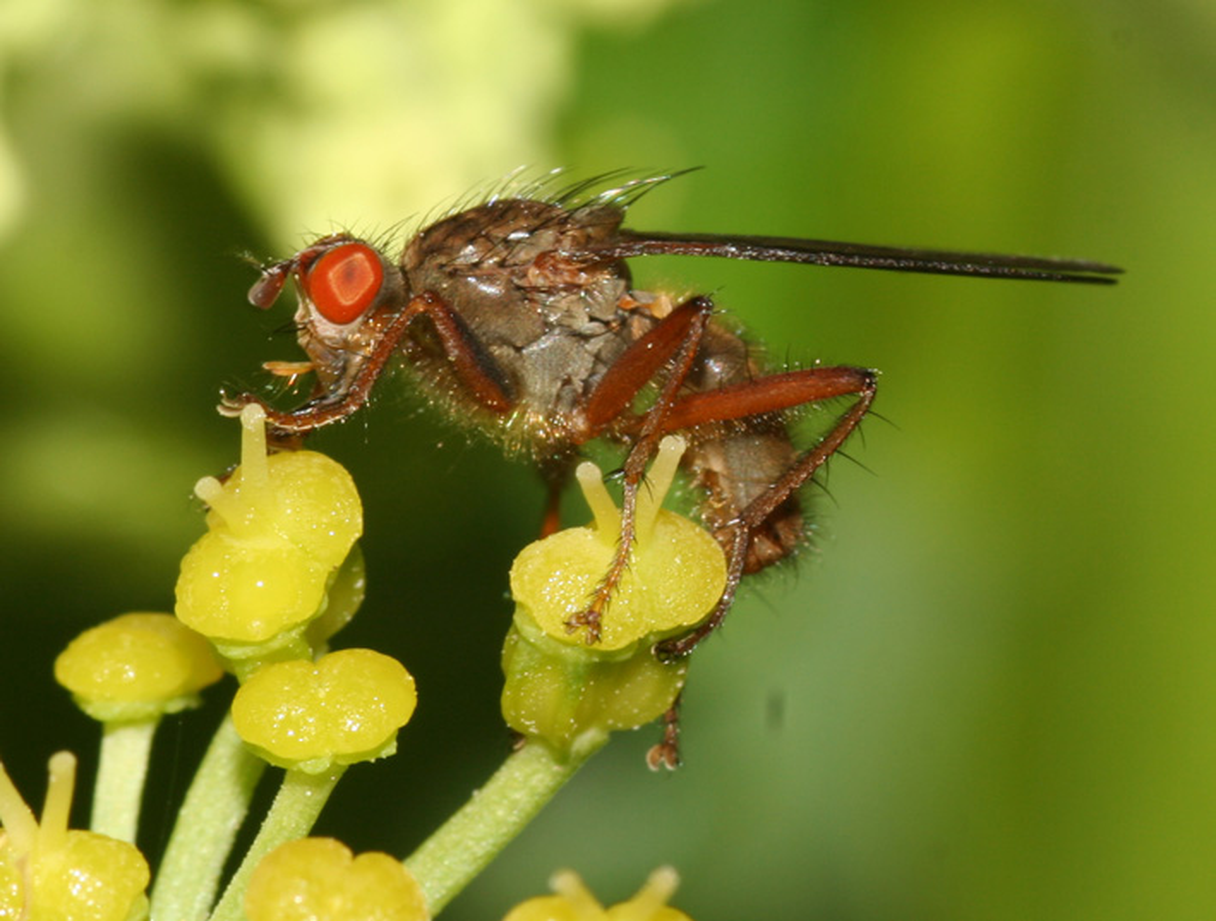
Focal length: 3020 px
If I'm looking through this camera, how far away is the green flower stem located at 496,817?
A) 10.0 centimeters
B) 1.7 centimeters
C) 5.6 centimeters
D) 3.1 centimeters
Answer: D
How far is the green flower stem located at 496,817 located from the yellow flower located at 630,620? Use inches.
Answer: 0.1 inches.
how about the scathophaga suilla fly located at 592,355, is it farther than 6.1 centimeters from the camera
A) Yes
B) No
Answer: B
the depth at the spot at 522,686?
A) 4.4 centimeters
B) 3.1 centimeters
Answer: B
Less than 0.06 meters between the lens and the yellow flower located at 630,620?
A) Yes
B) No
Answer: A
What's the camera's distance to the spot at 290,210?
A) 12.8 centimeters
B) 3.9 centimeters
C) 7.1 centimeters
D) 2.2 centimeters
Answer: B
